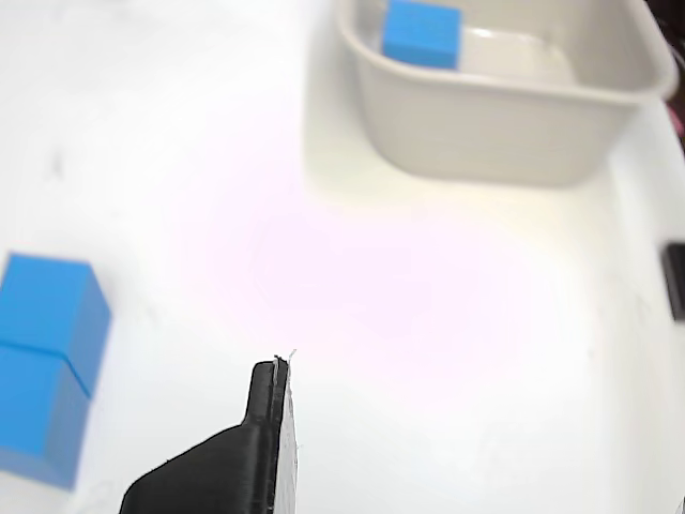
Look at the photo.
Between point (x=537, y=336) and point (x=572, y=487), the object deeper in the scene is point (x=537, y=336).
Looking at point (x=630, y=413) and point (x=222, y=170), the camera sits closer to point (x=630, y=413).
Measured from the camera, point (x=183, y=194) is 42.2 cm away.
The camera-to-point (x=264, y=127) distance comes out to 45.6 cm.
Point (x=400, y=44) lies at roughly 44.1 cm from the camera.
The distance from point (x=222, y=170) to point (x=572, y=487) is 26.9 cm.
